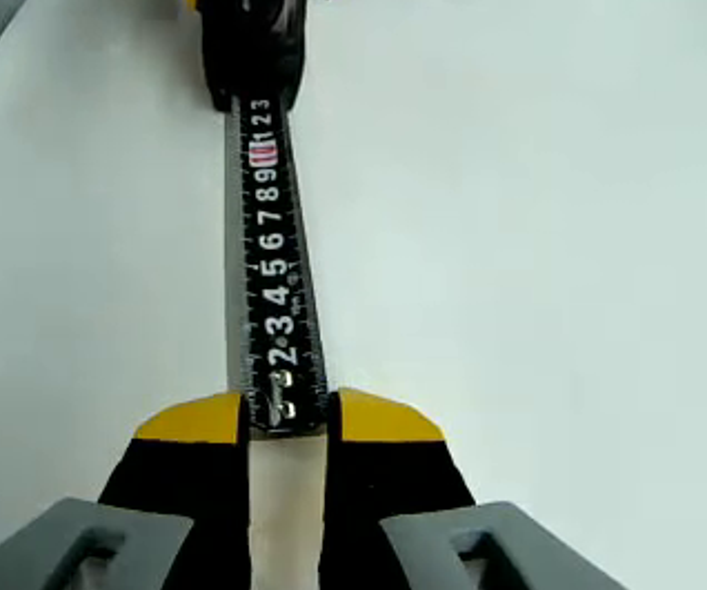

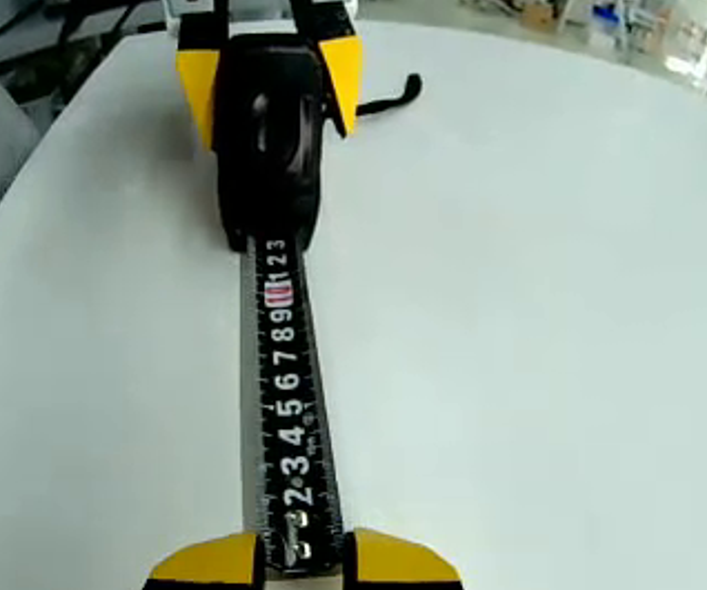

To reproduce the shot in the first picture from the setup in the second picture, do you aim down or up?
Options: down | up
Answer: down
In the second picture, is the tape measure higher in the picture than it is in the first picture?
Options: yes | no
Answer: no
